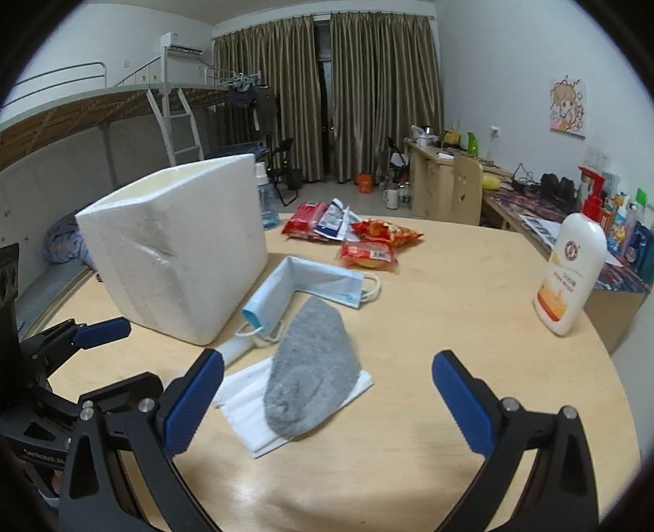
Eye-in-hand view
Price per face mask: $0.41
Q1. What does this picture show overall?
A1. It shows a dorm-like room where black gripper arms with blue pads reach over a table holding a white box, face masks, a grey cloth item, snack packets and bottles.

Q2. Report the depth value at the grey sock @ (311, 364).
A2. 186mm.

Q3. How far away does the white foam box @ (180, 242) sit from the point where this was shot?
A3. 175mm.

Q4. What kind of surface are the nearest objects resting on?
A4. They are resting on a light wooden table with a rounded edge.

Q5. So how far away from us is the point @ (233, 350) in this picture?
A5. 218mm.

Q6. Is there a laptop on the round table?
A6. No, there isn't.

Q7. Depth reading at the point @ (249, 418)?
A7. 167mm.

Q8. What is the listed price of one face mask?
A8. One face mask is listed at $0.41.

